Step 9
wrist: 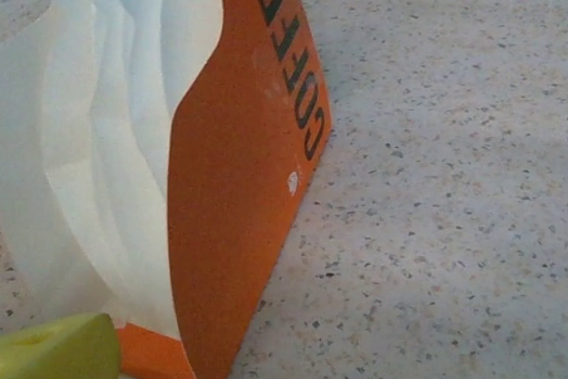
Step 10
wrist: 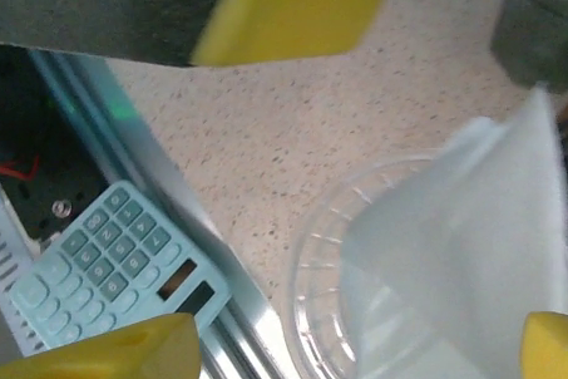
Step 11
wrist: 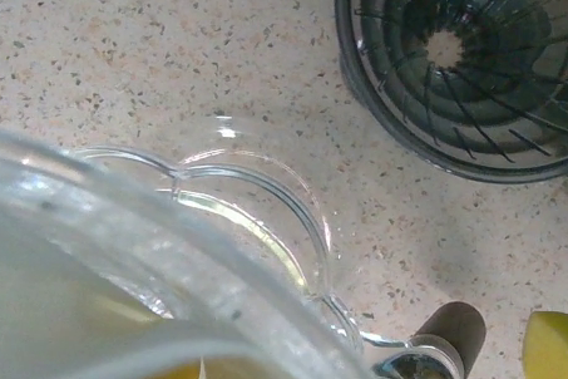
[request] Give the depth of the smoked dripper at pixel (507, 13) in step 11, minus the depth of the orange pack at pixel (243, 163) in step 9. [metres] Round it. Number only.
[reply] 0.04
